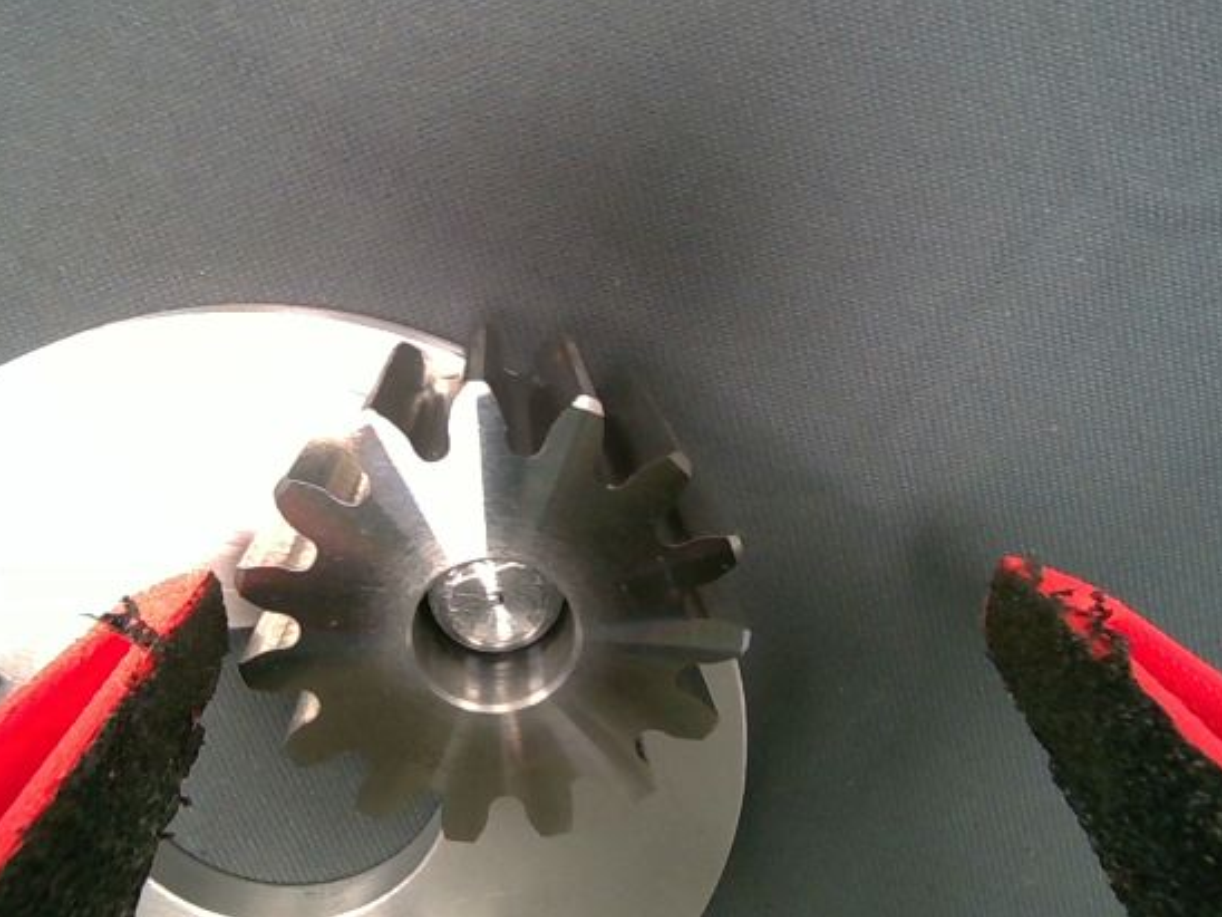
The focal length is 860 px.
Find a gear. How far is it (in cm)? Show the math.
Pixel: (473, 590)
Edge pixels: (317, 442), (642, 738)
Size in pixels = sqrt((642 - 317)**2 + (738 - 442)**2) = 440 px
Real size ~ 4.5 cm
Distance from the camera = focal length * real size / size in pixels = 860 * 4.5 / 440 = 8.8 cm
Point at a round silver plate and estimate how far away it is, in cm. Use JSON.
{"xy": [103, 462], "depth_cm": 11.1}
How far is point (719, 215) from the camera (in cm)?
11.2
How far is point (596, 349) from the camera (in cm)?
11.6
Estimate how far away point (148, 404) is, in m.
0.109
